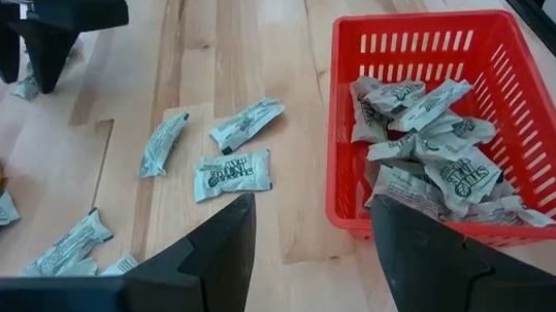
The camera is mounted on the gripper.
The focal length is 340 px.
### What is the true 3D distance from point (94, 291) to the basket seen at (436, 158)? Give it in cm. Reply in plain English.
I'd say 18.2 cm.

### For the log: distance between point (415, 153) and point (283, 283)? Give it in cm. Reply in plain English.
It comes to 10.5 cm.

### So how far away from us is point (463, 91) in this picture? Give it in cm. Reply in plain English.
It's 20.5 cm away.

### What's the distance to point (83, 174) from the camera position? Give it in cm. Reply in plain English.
Somewhere near 25.8 cm.

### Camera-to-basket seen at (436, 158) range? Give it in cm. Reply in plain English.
Somewhere near 18.2 cm.

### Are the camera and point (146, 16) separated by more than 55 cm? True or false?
false

